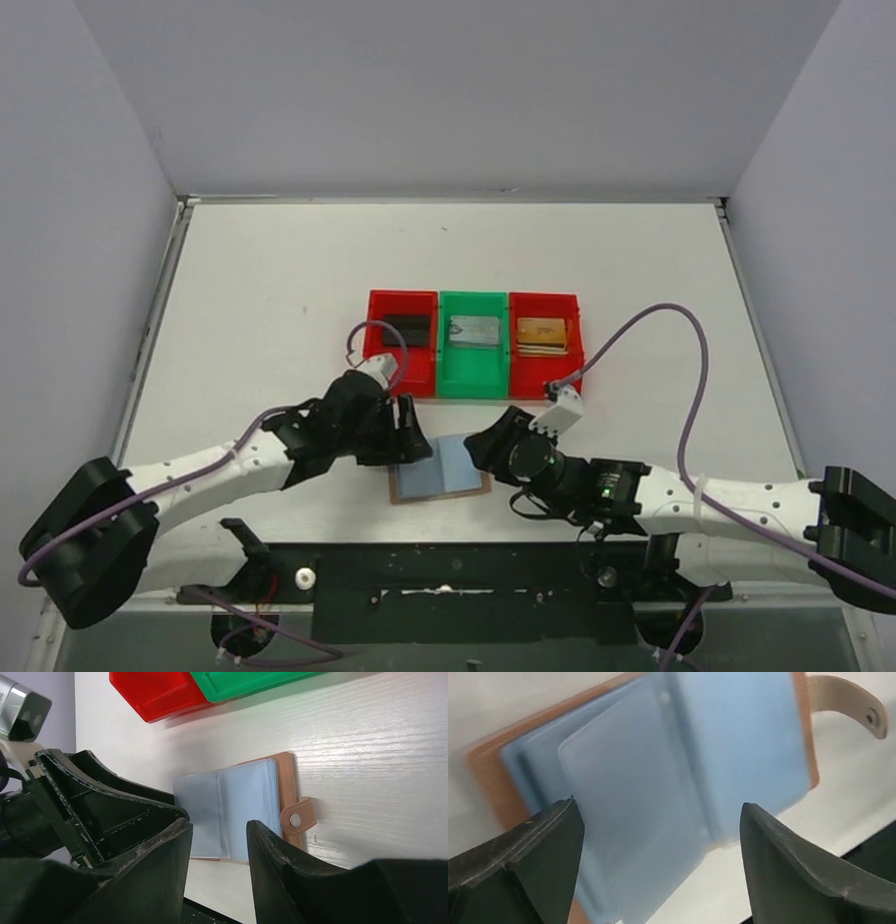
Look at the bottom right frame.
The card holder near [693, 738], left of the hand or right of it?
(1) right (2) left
1
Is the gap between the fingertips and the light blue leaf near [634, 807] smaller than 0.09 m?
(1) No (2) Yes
2
